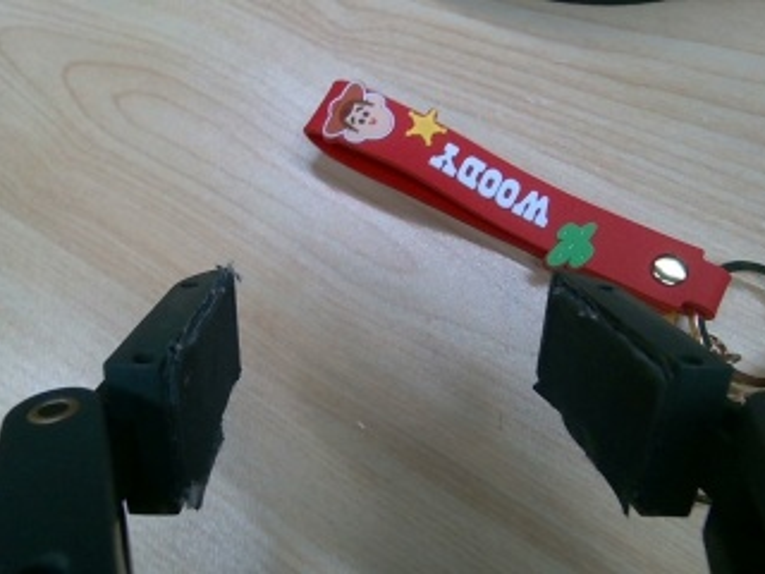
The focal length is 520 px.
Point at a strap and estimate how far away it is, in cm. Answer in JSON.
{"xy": [393, 142], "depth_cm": 13.0}
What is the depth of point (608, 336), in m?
0.08
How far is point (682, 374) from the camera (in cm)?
6.6
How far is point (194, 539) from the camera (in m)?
0.12
